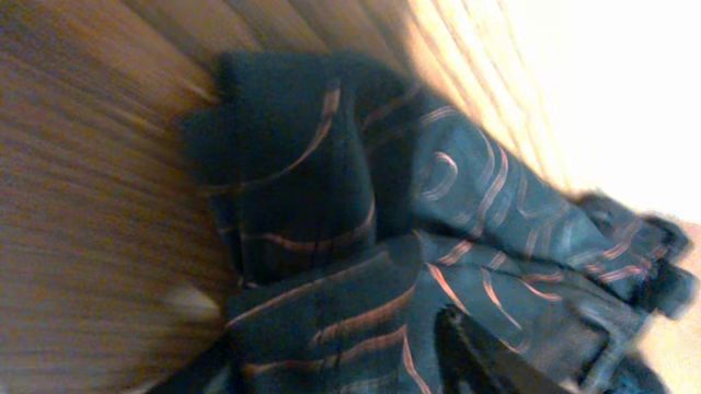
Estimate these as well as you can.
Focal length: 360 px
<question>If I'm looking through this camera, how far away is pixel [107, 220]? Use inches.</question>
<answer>~2.6 in.</answer>
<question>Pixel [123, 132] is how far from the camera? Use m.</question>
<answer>~0.062 m.</answer>
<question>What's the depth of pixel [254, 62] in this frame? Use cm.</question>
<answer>~7.0 cm.</answer>
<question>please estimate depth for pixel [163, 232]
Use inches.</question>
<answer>~2.8 in.</answer>
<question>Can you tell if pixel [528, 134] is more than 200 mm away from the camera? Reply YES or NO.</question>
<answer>NO.</answer>
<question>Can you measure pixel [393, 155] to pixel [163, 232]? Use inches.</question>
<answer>~2.4 in.</answer>
